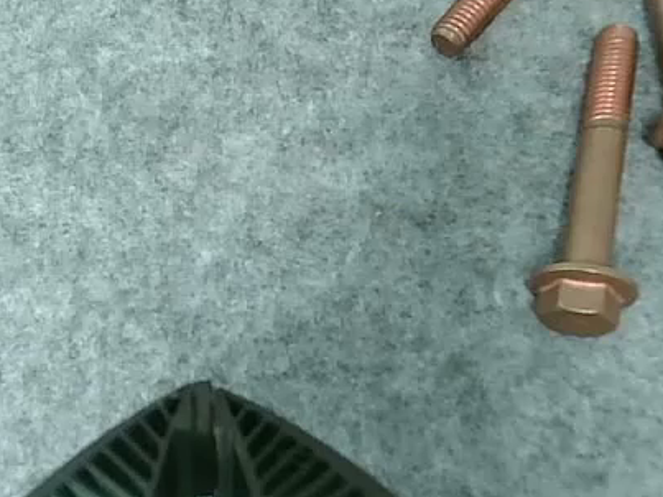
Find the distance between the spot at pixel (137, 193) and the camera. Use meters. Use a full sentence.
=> Along the camera's viewing axis, the spot at pixel (137, 193) is 0.170 m out.
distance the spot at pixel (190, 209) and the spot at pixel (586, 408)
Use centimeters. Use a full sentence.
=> From the spot at pixel (190, 209) to the spot at pixel (586, 408) it is 9.6 cm.
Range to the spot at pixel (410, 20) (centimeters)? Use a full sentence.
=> The spot at pixel (410, 20) has a depth from the camera of 18.9 cm.
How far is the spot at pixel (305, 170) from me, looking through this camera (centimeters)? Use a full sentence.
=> In this image, the depth of the spot at pixel (305, 170) is roughly 17.4 cm.
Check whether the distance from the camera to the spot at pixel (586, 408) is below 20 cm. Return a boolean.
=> True
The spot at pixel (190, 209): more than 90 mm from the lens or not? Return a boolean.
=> True
